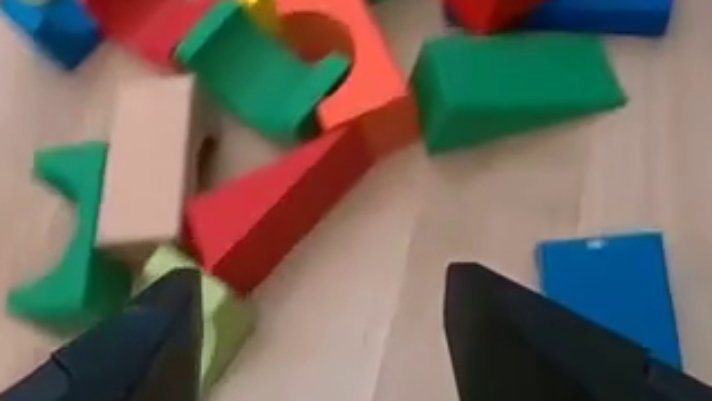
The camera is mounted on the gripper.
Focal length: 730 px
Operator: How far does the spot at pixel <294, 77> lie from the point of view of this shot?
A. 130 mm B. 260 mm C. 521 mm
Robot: B. 260 mm
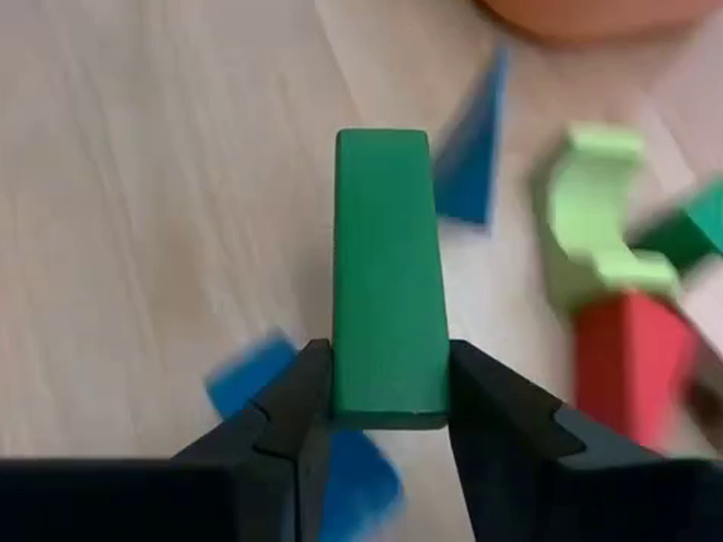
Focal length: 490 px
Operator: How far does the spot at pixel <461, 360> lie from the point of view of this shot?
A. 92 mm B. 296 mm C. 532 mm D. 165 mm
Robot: A. 92 mm
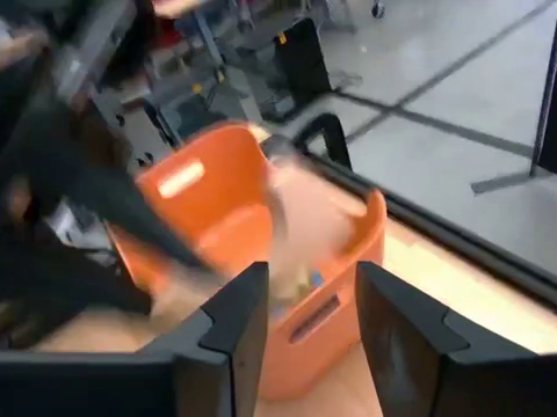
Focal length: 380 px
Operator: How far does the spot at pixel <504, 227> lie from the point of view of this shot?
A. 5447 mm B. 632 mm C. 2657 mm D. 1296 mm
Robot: D. 1296 mm
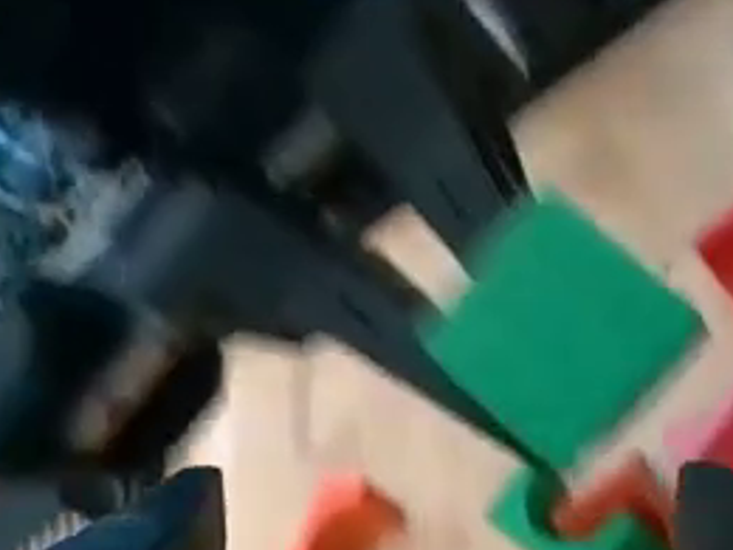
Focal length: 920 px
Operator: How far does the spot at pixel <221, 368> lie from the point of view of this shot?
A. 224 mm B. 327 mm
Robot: A. 224 mm
